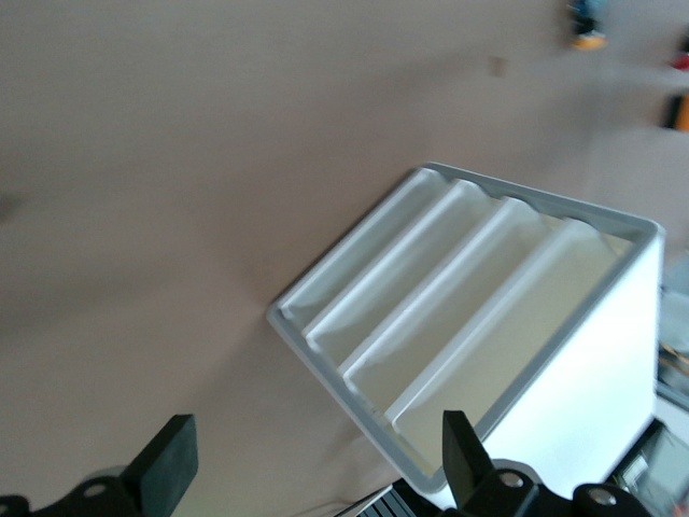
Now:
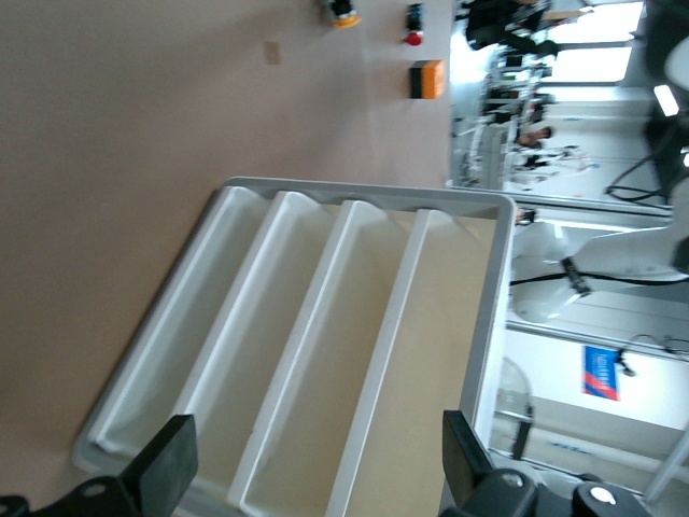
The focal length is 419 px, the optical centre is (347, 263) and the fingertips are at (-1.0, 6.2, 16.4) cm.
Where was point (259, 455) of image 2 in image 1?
[366, 352]
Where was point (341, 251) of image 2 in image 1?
[490, 236]
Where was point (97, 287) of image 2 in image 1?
[312, 212]
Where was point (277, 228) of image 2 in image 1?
[446, 206]
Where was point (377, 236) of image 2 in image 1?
[528, 233]
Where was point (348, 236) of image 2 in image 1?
[500, 226]
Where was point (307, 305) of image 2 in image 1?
[441, 265]
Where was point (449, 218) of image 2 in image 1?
[594, 232]
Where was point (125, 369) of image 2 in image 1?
[310, 273]
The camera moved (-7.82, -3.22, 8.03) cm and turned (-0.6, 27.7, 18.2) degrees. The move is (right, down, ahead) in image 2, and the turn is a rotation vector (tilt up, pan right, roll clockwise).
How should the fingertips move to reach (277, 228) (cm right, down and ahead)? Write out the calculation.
Match in image 1: (446, 206)
Lens distortion: small
With the camera's turn undone = (446, 206) rotated by (0.6, -27.7, -18.2) degrees = (219, 205)
Disparity in x = 219 - 277 = -58 px
Pixels from centre = 219 - 347 = -128 px
Depth = (focal length * move right - pixels from centre * move ahead) / disparity = (419 * (-7.82) - (-128) * 8.03) / (-58) = (-3276.58 - (-1027.84)) / (-58) = -2248.74 / (-58) = 38.8 cm
Right of the camera = (x - centre x) * depth / focal length = (277 - 347) * 38.8 / 419 = -6.5 cm
Down from the camera = (y - centre y) * depth / focal length = (228 - 263) * 38.8 / 419 = -3.2 cm
Offset = (right, down, depth) - fingertips = (-6.5, -3.2, 38.8) - (-1.0, 6.2, 16.4) = (-5.5, -9.4, 22.4) cm
If I closed now, would that point be between the fingertips? no
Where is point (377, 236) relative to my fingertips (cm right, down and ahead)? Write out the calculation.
Match in image 1: (528, 233)
Lens distortion: small
With the camera's turn undone = (528, 233) rotated by (0.6, -27.7, -18.2) degrees = (301, 211)
Disparity in x = 301 - 377 = -76 px
Pixels from centre = 301 - 347 = -46 px
Depth = (focal length * move right - pixels from centre * move ahead) / disparity = (419 * (-7.82) - (-46) * 8.03) / (-76) = (-3276.58 - (-369.38)) / (-76) = -2907.2 / (-76) = 38.3 cm
Right of the camera = (x - centre x) * depth / focal length = (377 - 347) * 38.3 / 419 = 2.7 cm
Down from the camera = (y - centre y) * depth / focal length = (236 - 263) * 38.3 / 419 = -2.5 cm
Offset = (right, down, depth) - fingertips = (2.7, -2.5, 38.3) - (-1.0, 6.2, 16.4) = (3.7, -8.7, 21.9) cm
If I closed now, would that point be between the fingertips? no
